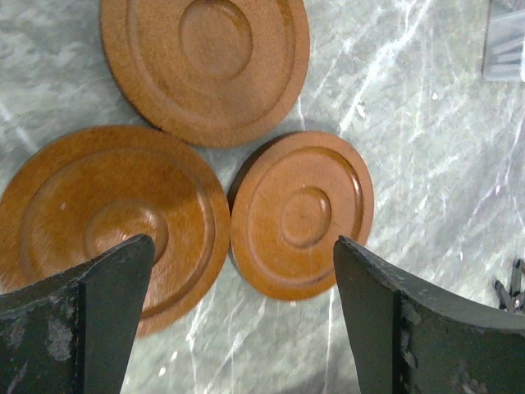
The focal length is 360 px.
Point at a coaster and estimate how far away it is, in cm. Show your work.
Pixel: (117, 184)
Endpoints: (8, 185), (225, 259)
Size in the image = √((225 - 8)² + (259 - 185)²) = 229 px
Actual size ≈ 10.8 cm
Depth = focal length · actual size / size in the image = 360 · 10.8 / 229 = 17.0 cm
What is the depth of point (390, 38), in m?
0.241
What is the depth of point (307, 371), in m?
0.263
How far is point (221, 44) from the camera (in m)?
0.182
